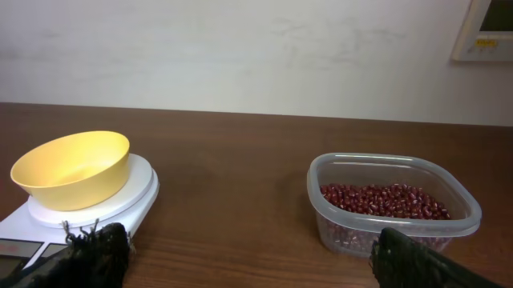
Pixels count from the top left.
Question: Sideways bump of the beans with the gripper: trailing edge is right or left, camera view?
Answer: Left

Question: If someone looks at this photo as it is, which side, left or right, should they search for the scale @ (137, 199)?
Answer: Left

